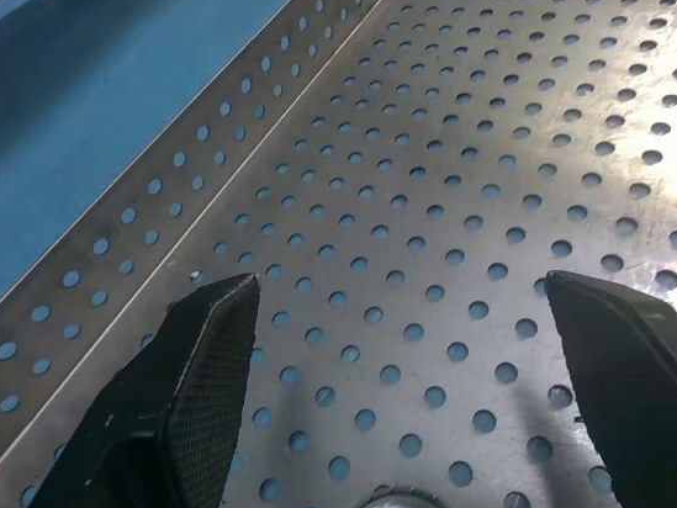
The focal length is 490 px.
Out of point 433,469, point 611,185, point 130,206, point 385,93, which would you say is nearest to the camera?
point 433,469

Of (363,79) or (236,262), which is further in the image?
(363,79)

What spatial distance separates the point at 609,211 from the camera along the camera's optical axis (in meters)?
0.166

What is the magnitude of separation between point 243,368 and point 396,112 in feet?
0.555

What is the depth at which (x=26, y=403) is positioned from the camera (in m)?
0.191

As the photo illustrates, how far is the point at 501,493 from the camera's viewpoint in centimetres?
13.0

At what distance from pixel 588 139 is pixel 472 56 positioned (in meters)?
0.079

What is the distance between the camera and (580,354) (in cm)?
9.0

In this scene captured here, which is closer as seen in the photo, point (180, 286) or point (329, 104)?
point (180, 286)

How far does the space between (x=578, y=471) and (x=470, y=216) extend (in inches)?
3.64

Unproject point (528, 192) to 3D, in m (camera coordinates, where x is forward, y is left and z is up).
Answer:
(0.181, -0.071, 0.023)

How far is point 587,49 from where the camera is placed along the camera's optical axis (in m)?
0.215

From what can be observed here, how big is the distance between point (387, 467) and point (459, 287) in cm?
6.3

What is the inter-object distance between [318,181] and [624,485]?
169 millimetres

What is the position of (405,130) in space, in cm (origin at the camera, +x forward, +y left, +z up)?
(22.0, -3.0, 5.7)

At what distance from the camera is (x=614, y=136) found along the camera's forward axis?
0.184 meters

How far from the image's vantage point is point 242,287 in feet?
0.310

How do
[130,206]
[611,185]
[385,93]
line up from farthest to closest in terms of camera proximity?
[385,93], [130,206], [611,185]

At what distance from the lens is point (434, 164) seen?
20.3 centimetres

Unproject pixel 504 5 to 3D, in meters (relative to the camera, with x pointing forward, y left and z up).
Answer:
(0.251, -0.088, 0.132)

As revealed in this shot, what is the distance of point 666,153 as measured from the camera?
0.172 metres

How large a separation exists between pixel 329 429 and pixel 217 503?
8.2 centimetres

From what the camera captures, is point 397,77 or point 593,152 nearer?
point 593,152
